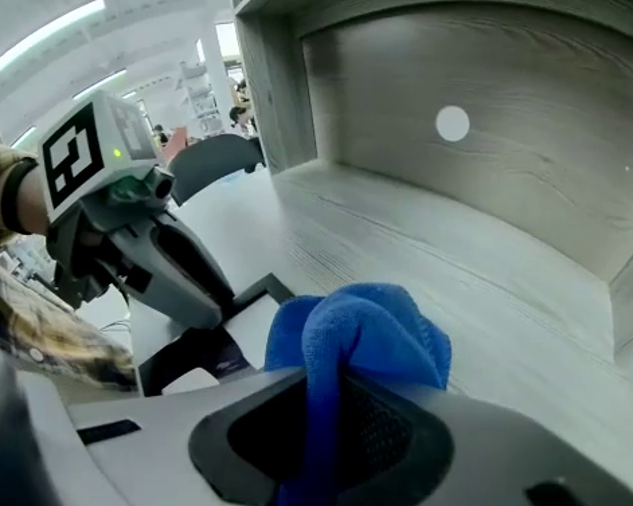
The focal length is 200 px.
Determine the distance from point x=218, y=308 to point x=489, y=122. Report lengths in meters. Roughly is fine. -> Just about 0.37 meters.
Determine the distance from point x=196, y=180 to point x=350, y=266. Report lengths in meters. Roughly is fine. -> Just about 0.84 meters.
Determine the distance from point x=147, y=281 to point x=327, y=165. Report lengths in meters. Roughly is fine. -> Just about 0.42 meters.
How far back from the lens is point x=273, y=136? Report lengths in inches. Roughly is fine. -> I'd say 16 inches.
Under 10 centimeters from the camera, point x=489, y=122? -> nope
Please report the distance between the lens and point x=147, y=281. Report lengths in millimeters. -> I'd say 114 millimeters.
